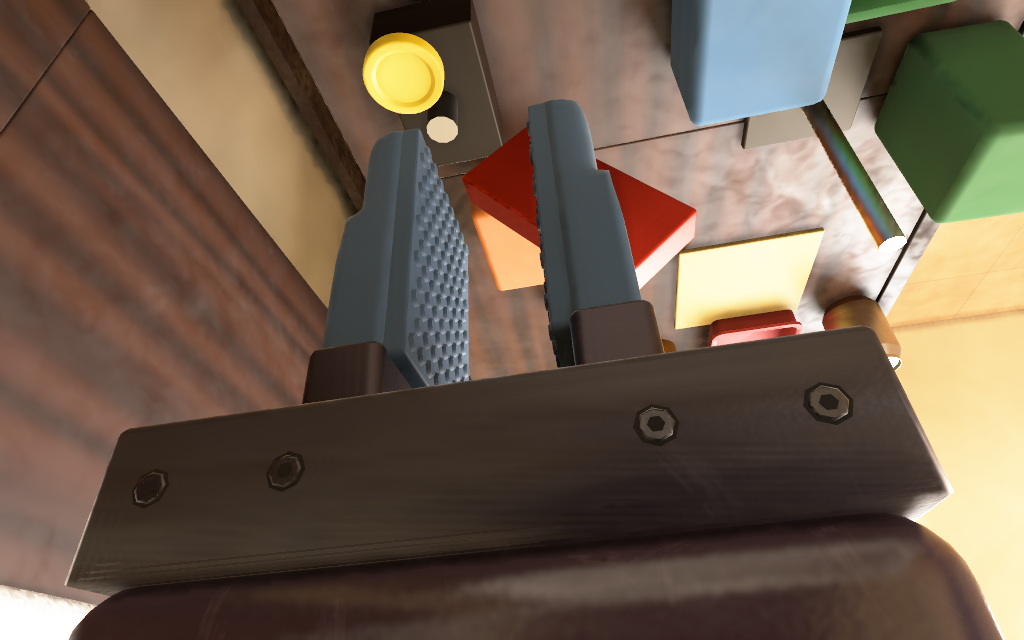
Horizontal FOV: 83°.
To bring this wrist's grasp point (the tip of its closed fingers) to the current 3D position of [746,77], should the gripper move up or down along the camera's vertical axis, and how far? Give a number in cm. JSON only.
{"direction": "up", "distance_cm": 12.6}

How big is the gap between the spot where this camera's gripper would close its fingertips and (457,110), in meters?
0.312

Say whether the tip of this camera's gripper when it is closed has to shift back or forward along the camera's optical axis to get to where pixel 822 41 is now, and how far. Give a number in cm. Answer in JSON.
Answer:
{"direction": "forward", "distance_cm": 22.7}

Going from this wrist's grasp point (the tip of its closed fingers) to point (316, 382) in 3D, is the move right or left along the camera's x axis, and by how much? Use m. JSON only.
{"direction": "left", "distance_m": 0.023}

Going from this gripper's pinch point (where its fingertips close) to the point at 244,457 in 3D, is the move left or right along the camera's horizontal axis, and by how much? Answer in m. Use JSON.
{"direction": "left", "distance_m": 0.029}

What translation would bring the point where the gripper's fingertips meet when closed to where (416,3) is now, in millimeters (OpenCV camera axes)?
(-62, -189, 273)

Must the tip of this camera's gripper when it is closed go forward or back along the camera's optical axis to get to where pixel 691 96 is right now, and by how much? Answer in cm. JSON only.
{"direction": "forward", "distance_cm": 26.1}

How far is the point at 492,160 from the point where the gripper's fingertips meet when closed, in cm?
24.2

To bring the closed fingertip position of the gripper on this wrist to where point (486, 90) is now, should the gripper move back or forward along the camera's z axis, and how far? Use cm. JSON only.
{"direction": "forward", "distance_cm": 28.8}

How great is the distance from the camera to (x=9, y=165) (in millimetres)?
427

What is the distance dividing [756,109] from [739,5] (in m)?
0.078

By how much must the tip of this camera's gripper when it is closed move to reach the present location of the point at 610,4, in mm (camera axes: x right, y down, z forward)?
(74, -193, 282)

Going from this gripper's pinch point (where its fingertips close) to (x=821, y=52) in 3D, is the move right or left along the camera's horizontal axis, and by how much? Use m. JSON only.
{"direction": "right", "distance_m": 0.196}

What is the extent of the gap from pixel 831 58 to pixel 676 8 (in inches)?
4.11

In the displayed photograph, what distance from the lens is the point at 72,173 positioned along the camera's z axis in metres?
0.480

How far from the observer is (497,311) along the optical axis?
70.3 centimetres

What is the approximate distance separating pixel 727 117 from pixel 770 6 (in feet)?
0.245

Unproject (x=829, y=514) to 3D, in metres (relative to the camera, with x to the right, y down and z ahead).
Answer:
(0.031, 0.019, 0.057)

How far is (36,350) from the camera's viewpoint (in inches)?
16.77

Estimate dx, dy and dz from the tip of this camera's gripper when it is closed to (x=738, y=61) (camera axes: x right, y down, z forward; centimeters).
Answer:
(14.6, -13.2, 23.5)
